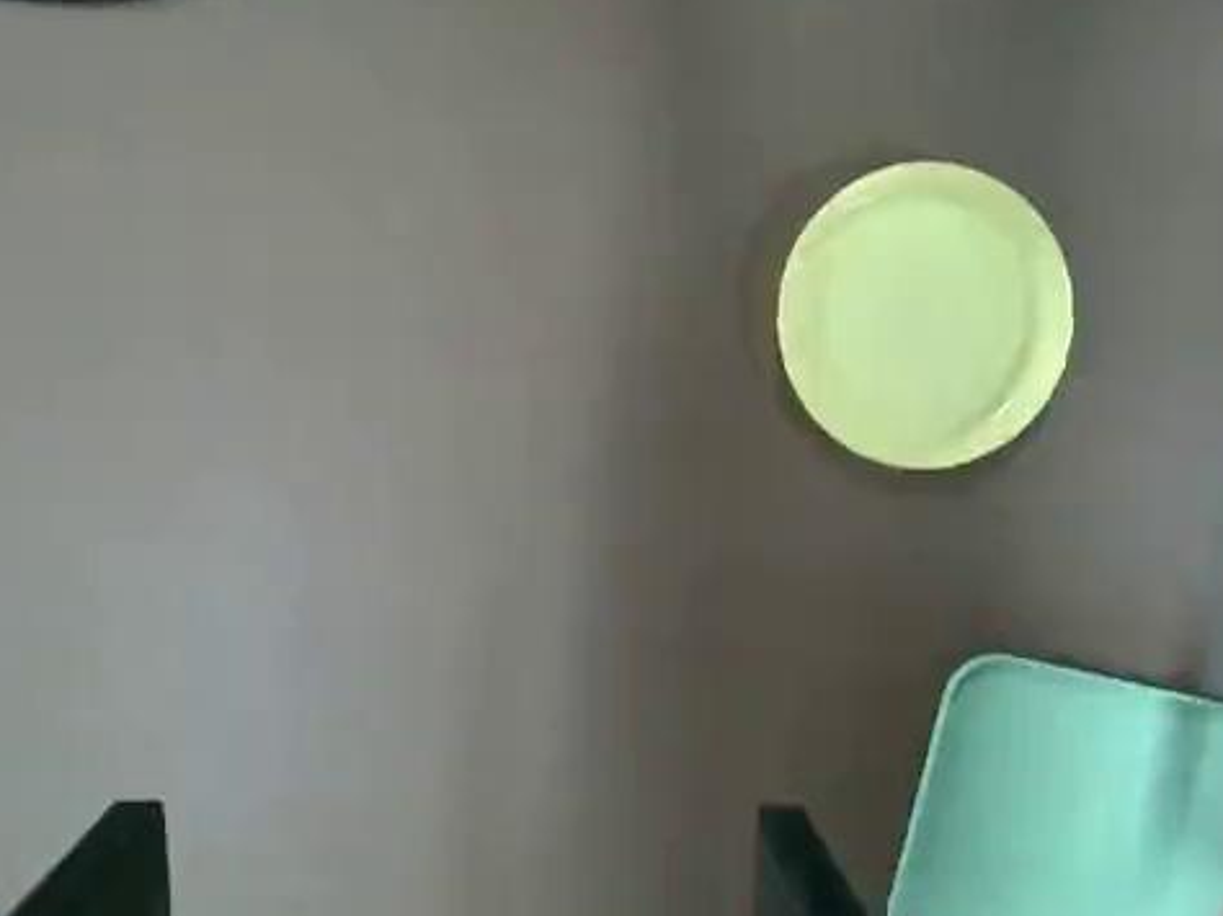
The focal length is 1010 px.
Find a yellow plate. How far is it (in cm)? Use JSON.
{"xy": [924, 287], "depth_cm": 62.2}
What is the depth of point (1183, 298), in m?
0.634
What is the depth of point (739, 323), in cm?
62.3
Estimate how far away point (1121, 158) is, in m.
0.627
